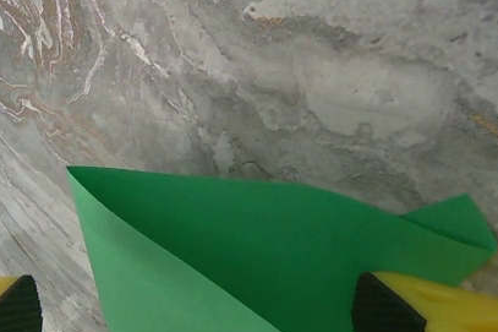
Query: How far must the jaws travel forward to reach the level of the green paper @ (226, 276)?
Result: Approx. 9 mm.
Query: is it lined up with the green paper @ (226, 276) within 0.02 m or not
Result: Yep.
